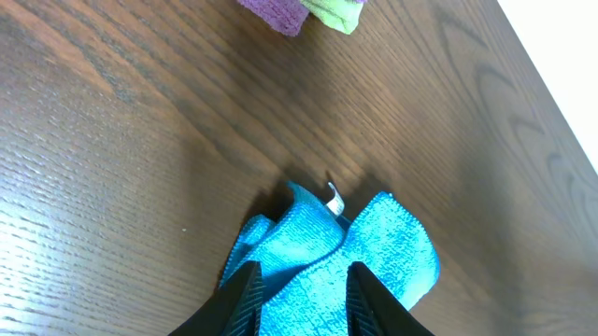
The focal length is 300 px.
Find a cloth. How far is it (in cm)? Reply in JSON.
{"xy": [306, 250], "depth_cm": 19.8}
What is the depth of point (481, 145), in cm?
37.6
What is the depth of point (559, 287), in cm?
52.4
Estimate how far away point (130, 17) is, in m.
0.177
